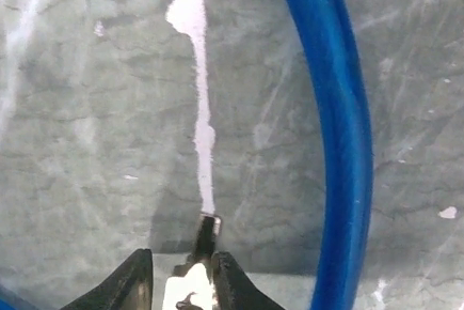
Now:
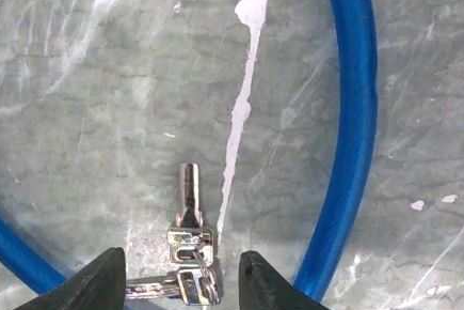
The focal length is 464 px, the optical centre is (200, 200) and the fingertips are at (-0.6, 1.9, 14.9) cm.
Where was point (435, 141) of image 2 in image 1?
[460, 133]
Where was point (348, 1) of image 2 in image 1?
out of view
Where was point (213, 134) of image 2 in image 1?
[180, 168]
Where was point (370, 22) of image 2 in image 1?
[336, 5]
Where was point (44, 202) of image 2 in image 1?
[23, 264]
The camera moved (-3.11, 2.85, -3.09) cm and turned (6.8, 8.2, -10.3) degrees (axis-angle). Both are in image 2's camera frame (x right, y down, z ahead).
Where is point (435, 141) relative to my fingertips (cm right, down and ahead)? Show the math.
Match in image 1: (460, 133)
Lens distortion: small
Without the rotation = (460, 133) rotated by (-6.8, -8.2, 10.3) degrees = (380, 229)
Parallax in y = 229 − 141 = 88 px
Pixels from centre = 229 − 200 = 29 px
Depth = (focal length × move down − pixels from centre × move ahead) / parallax = (464 × 2.85 − 29 × (-3.09)) / 88 = (1322.4 − (-89.61)) / 88 = 1412.01 / 88 = 16.0 cm
Right of the camera = (x − centre x) × depth / focal length = (435 − 200) × 16.0 / 464 = 8.1 cm
Down from the camera = (y − centre y) × depth / focal length = (141 − 200) × 16.0 / 464 = -2.0 cm
From the fingertips = (right, down, depth) − fingertips = (8.1, -2.0, 16.0) − (-0.6, 1.9, 14.9) = (8.7, -3.9, 1.1) cm
Between the fingers? no
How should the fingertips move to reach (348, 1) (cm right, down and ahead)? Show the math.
Match in image 1: out of view, so can't triangulate
Depth ≈ 14.2 cm
Right of the camera = (x − centre x) × depth / focal length = (348 − 200) × 14.2 / 464 = 4.5 cm
Down from the camera = (y − centre y) × depth / focal length = (1 − 200) × 14.2 / 464 = -6.1 cm
From the fingertips = (right, down, depth) − fingertips = (4.5, -6.1, 14.2) − (-0.6, 1.9, 14.9) = (5.1, -8.0, -0.7) cm
Between the fingers? no
